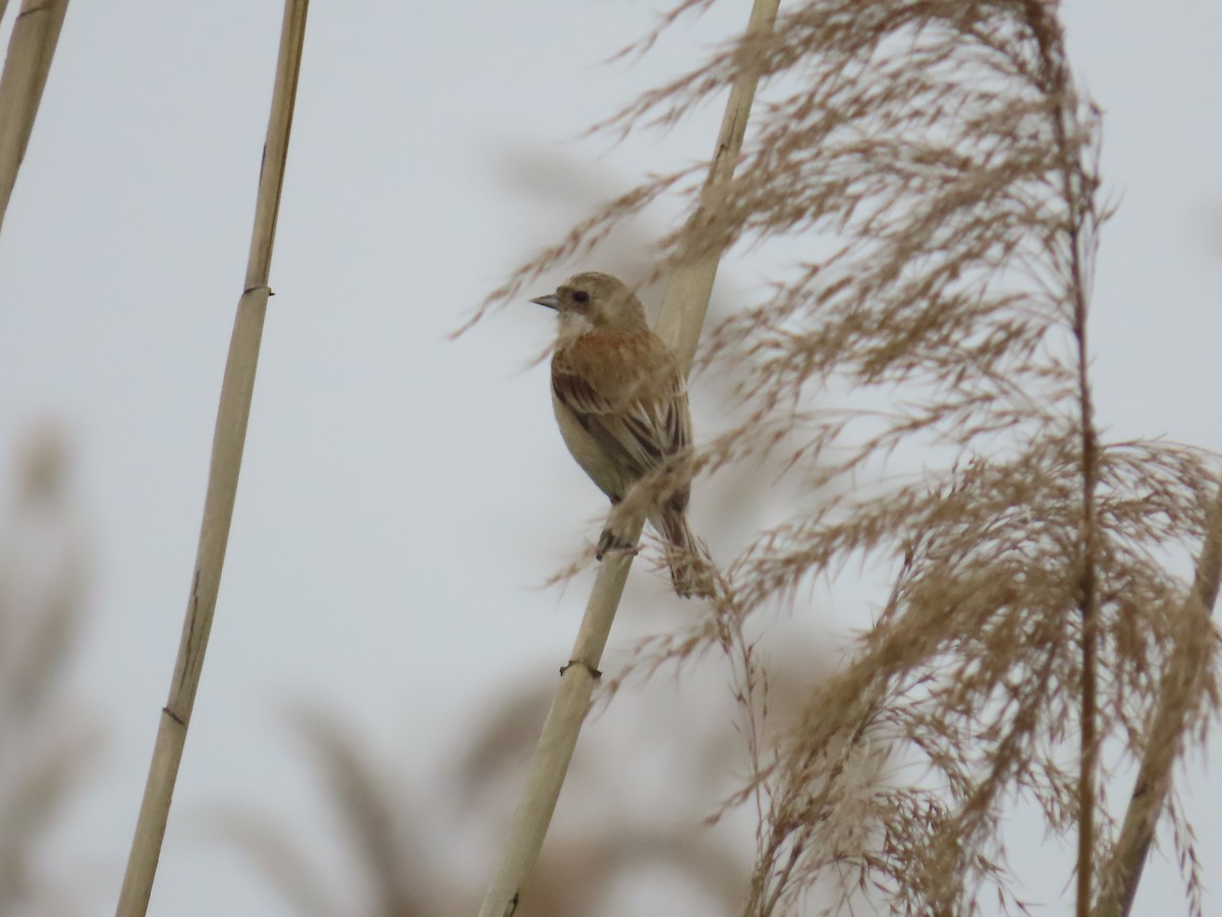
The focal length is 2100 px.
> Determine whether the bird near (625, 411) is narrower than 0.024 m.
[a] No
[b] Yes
[a] No
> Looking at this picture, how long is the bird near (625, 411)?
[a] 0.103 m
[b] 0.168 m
[a] 0.103 m
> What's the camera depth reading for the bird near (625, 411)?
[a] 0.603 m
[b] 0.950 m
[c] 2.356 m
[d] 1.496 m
[a] 0.603 m
